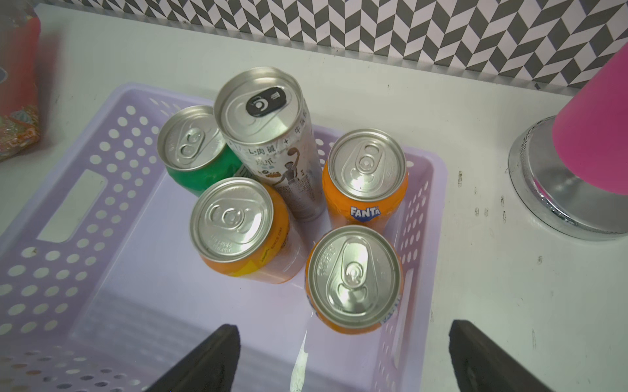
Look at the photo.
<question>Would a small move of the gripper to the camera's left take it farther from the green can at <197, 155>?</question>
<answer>No.</answer>
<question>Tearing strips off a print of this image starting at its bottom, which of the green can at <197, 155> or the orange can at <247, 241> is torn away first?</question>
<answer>The orange can.</answer>
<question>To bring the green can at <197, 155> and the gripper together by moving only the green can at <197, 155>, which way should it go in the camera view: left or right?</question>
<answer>Right.</answer>
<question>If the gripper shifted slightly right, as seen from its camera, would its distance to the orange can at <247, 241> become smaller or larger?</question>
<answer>Larger.</answer>
